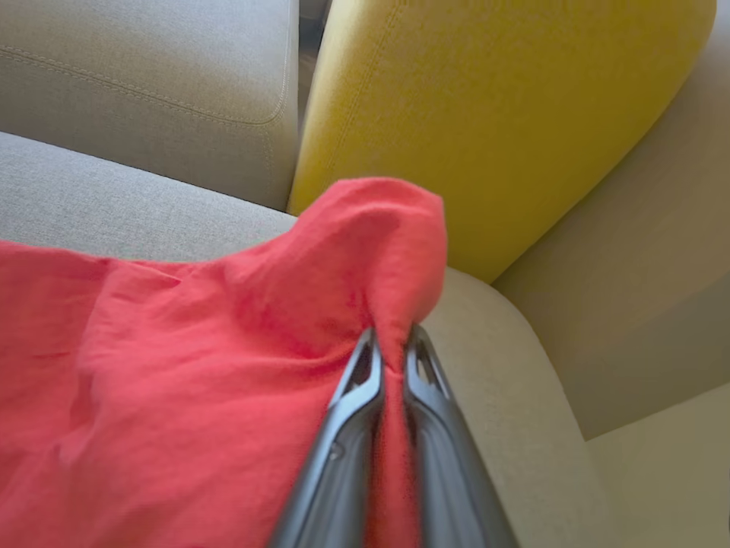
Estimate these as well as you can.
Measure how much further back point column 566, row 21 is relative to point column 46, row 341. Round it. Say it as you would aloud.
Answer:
Thirteen centimetres.
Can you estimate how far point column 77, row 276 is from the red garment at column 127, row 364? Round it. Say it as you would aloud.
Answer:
Seven centimetres.
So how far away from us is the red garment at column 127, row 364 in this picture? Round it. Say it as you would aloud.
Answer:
Fourteen centimetres.
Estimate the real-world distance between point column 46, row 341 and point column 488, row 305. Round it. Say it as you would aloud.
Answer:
Thirty-eight centimetres.
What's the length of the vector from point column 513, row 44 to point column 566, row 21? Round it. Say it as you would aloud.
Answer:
Four centimetres.
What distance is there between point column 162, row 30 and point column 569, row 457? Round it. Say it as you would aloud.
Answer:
Sixty-seven centimetres.
